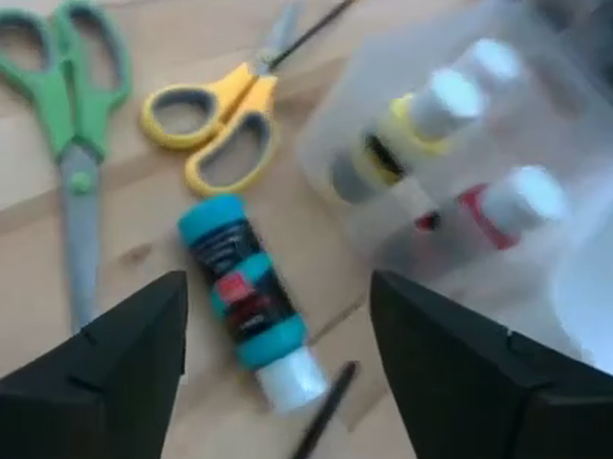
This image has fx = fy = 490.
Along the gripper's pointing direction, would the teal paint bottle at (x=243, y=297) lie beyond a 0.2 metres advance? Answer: No
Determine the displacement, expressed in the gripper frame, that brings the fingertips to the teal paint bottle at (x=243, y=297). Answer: Left by 0.009 metres, down by 0.058 metres, forward by 0.094 metres
